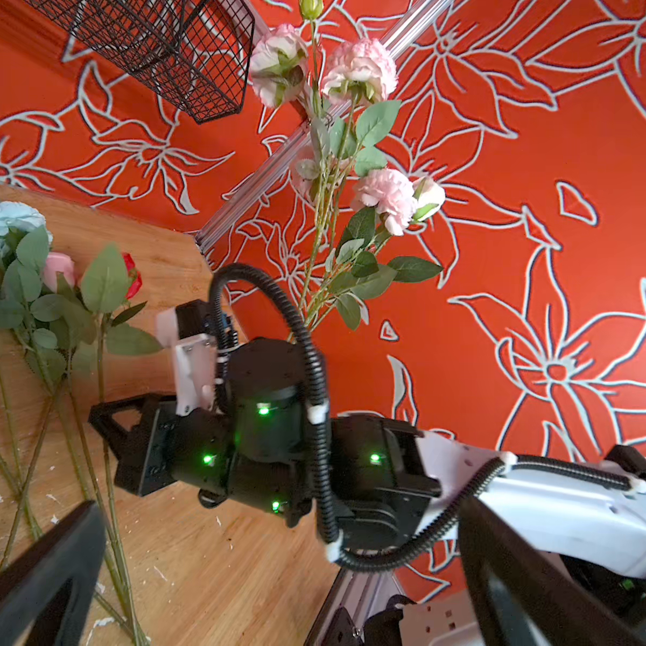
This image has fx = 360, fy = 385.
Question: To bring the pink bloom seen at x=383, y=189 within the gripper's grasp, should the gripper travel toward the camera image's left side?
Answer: no

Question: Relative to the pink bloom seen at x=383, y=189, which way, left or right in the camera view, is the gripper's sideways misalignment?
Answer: left

